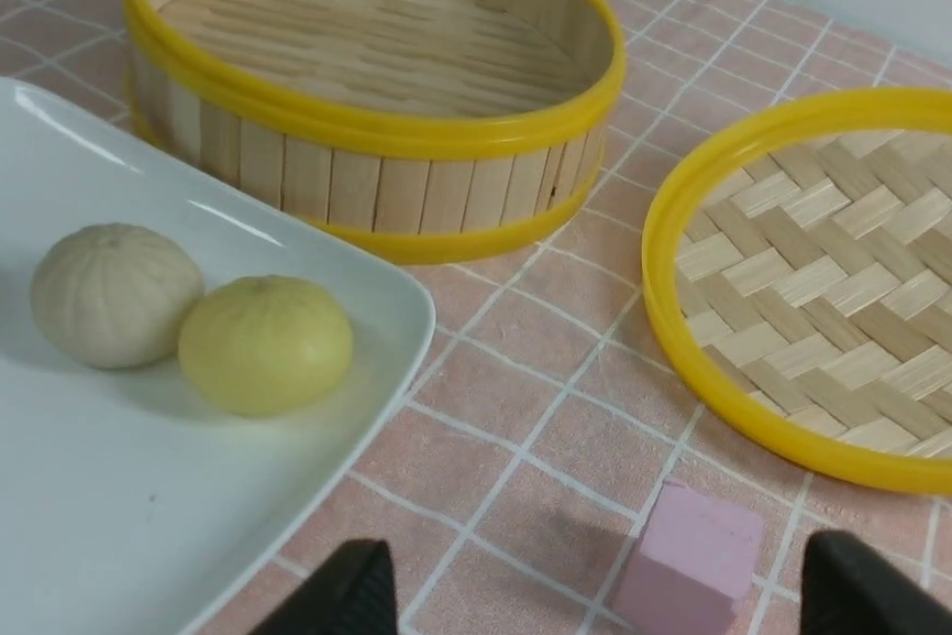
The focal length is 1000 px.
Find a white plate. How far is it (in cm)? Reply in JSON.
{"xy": [64, 510], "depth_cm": 29.8}
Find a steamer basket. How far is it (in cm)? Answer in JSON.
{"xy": [376, 75], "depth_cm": 47.1}
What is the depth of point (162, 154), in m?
0.400
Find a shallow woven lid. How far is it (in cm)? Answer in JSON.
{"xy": [914, 289], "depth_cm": 44.0}
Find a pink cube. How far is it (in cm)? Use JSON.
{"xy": [679, 600], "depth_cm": 29.8}
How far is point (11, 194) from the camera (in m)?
0.389
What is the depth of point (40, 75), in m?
0.460
